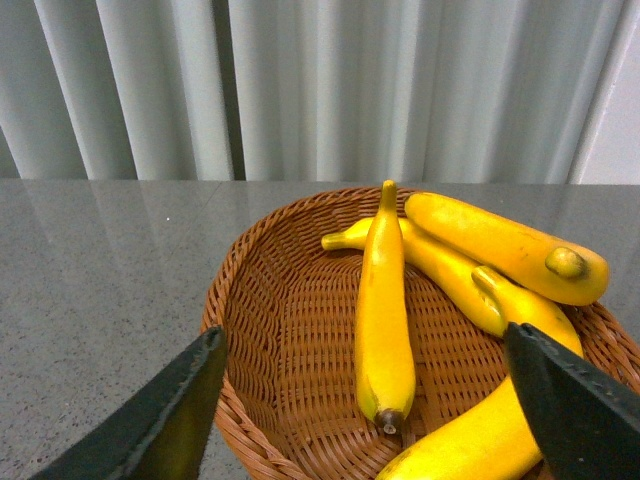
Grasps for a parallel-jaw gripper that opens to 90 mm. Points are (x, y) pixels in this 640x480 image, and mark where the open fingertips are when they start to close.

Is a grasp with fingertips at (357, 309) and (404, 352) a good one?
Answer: No

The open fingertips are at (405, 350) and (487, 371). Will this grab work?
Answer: No

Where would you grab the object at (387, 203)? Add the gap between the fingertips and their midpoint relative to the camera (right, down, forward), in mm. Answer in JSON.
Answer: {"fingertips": [[340, 327], [417, 333]], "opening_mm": 57, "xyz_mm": [43, 64, 296]}

